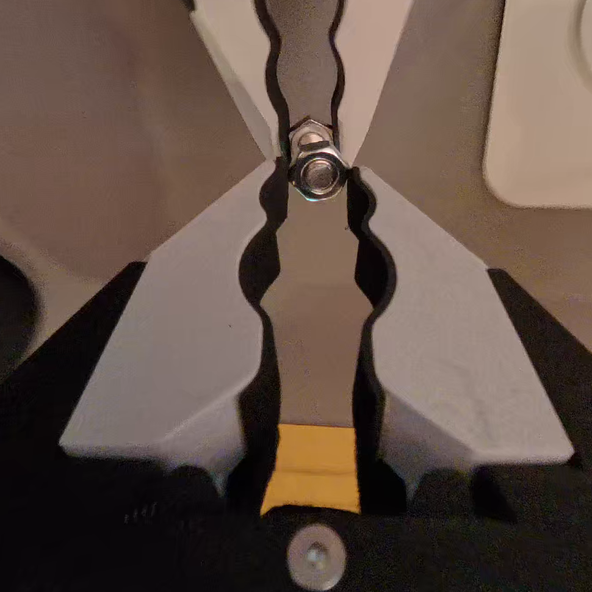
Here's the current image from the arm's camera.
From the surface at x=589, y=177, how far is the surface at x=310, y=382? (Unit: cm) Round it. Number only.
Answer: 24
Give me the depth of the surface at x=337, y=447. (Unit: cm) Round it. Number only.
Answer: 39
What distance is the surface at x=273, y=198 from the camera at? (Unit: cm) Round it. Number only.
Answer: 12
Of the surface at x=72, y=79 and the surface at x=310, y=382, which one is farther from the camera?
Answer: surface at x=310, y=382
